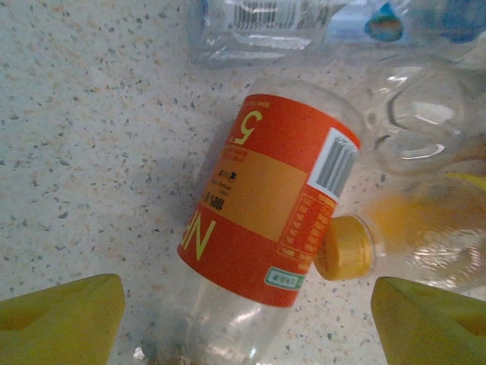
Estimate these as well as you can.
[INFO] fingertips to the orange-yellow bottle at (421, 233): 102 mm
